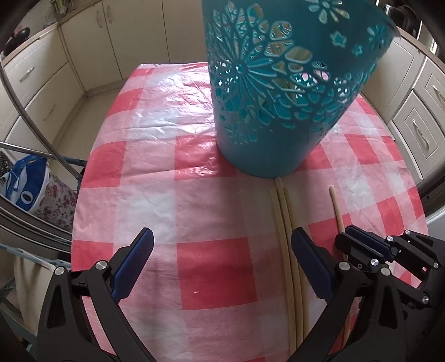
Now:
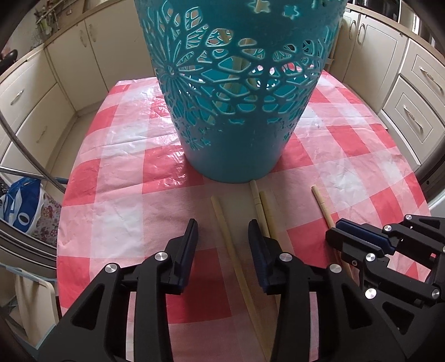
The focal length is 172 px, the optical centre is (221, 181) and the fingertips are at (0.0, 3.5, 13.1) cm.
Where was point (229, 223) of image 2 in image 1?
[257, 215]
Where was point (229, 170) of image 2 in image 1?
[264, 165]
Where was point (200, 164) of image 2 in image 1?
[235, 157]
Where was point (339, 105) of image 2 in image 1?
[355, 114]
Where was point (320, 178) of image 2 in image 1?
[337, 181]
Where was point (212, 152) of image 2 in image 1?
[254, 147]
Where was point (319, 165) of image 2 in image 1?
[336, 169]
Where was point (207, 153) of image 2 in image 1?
[249, 148]
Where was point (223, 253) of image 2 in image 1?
[252, 242]
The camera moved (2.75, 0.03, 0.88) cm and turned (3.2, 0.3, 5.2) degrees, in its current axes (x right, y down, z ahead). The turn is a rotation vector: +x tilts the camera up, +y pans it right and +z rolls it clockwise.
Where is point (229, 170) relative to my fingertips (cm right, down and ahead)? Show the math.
Same point in image 1: (264, 165)
Lens distortion: small
Without the rotation = (264, 165) rotated by (-3.2, -0.3, -5.2) degrees = (262, 171)
Parallax in x = 262 - 229 = 33 px
Pixels from centre = 262 - 221 = 41 px
Depth = (focal length * move right - pixels from centre * move ahead) / parallax = (172 * 2.75 - 41 * 0.88) / 33 = (473 - 36.08) / 33 = 436.92 / 33 = 13.2 cm
Right of the camera = (x - centre x) * depth / focal length = (229 - 221) * 13.2 / 172 = 0.6 cm
Down from the camera = (y - centre y) * depth / focal length = (170 - 181) * 13.2 / 172 = -0.8 cm
From the fingertips = (right, down, depth) - fingertips = (0.6, -0.8, 13.2) - (0.0, 3.5, 13.1) = (0.6, -4.3, 0.1) cm
Between the fingers? no
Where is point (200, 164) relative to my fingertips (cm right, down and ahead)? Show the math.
Same point in image 1: (235, 157)
Lens distortion: small
Without the rotation = (235, 157) rotated by (-3.2, -0.3, -5.2) degrees = (232, 166)
Parallax in x = 232 - 200 = 32 px
Pixels from centre = 232 - 221 = 11 px
Depth = (focal length * move right - pixels from centre * move ahead) / parallax = (172 * 2.75 - 11 * 0.88) / 32 = (473 - 9.68) / 32 = 463.32 / 32 = 14.5 cm
Right of the camera = (x - centre x) * depth / focal length = (200 - 221) * 14.5 / 172 = -1.8 cm
Down from the camera = (y - centre y) * depth / focal length = (164 - 181) * 14.5 / 172 = -1.4 cm
From the fingertips = (right, down, depth) - fingertips = (-1.8, -1.4, 14.5) - (0.0, 3.5, 13.1) = (-1.8, -4.9, 1.4) cm
Between the fingers? no
